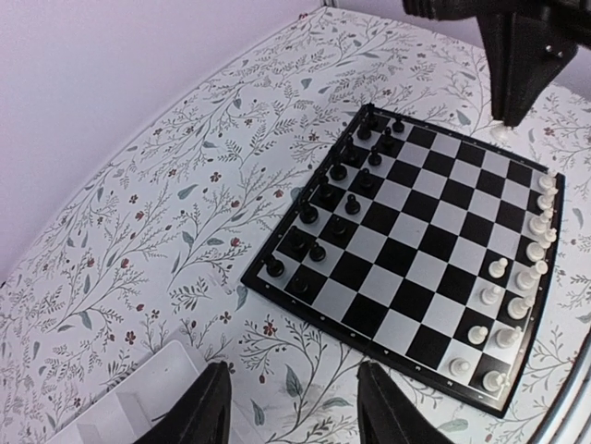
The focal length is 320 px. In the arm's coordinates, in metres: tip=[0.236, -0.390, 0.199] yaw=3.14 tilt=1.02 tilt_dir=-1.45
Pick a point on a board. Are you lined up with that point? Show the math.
Board: at (448, 205)
Going straight down, the gripper lands at: (338, 388)
Error right in the image: about 0.128 m
Error up in the image: about 0.163 m
Image right, in the arm's axes = (cos(yaw), sin(yaw)) = (cos(3.14), sin(3.14)) = (-1.000, 0.002)
Image up, in the arm's axes = (-sin(yaw), cos(yaw)) = (-0.002, -1.000)
Move = error right * image right + error up * image up = 0.128 * (-1.000, 0.002) + 0.163 * (-0.002, -1.000) = (-0.128, -0.163) m
Goal = tip + move = (0.236, -0.390) + (-0.128, -0.163) = (0.108, -0.553) m
Distance to move = sqrt((-0.128)^2 + (-0.163)^2) = 0.207 m
Lined up (within 0.02 m)? 0.207 >= 0.02, so no
